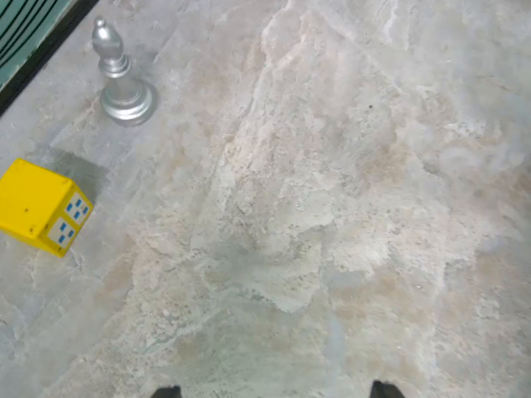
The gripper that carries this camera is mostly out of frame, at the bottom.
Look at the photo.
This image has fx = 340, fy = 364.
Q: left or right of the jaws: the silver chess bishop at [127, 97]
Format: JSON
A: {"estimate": "left"}
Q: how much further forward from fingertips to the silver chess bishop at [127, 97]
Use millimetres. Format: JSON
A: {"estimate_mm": 133}
